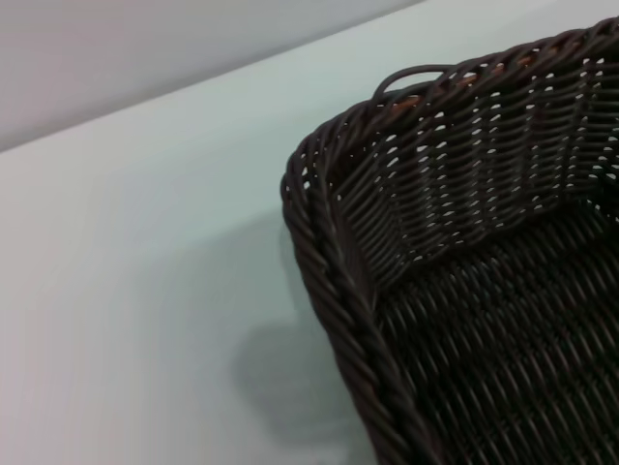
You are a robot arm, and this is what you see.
Operator: Looking at this photo, what's the depth of point (130,383)? Roughly is fine.
Robot: About 36 cm.
Operator: How far is point (140,204) from me, looking through this camera? Roughly is fine.
Robot: About 42 cm.
Operator: Could you estimate how far point (305,376) is from the camera? Roughly is fine.
Robot: About 35 cm.
Operator: Determine whether point (214,246) is positioned farther from the camera than point (309,54).
Robot: No.
Operator: what depth is point (133,337) at
Roughly is fine.
Robot: About 37 cm.
Operator: Checking: how far is point (305,376) from point (214,246)? Roughly is fine.
Robot: About 11 cm.
Operator: So is point (118,58) further from the camera than 65 cm, would you say?
Robot: No.
